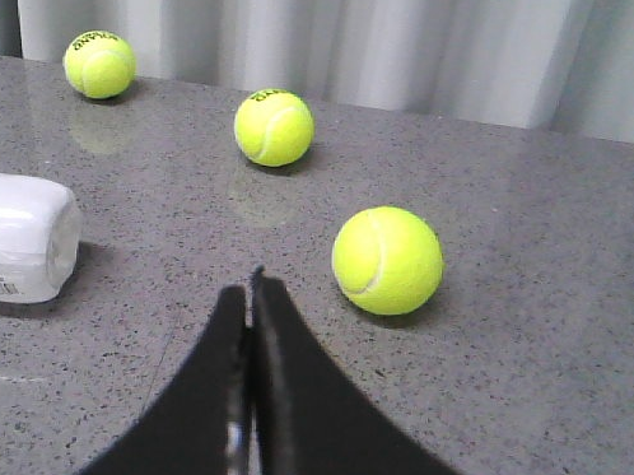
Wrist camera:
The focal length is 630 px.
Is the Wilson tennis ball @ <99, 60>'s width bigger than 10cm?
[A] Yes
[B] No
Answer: B
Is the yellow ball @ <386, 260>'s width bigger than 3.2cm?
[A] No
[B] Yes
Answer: B
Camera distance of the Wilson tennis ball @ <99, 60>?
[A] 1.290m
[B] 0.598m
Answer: B
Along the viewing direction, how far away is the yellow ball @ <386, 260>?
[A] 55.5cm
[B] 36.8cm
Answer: B
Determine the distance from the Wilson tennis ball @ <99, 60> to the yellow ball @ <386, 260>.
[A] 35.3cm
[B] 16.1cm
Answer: A
